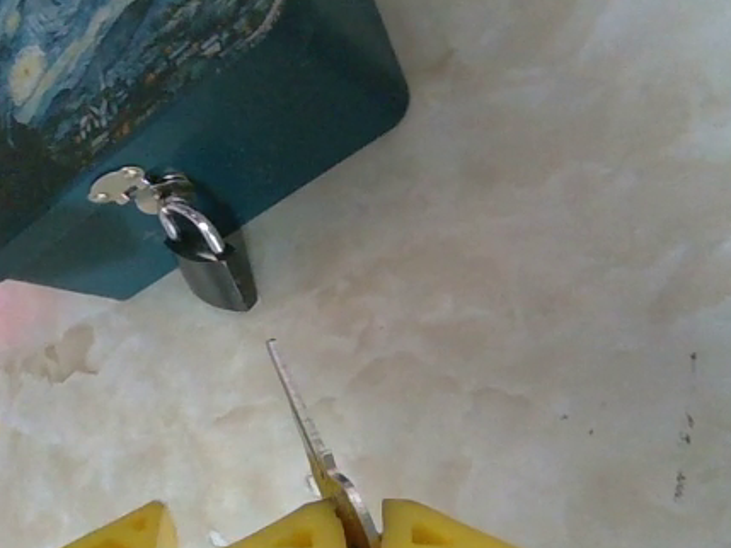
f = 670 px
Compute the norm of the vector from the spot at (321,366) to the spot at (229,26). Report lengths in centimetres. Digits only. 11.7
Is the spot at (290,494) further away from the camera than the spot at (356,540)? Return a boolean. true
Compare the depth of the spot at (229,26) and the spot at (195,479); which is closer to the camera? spot at (229,26)
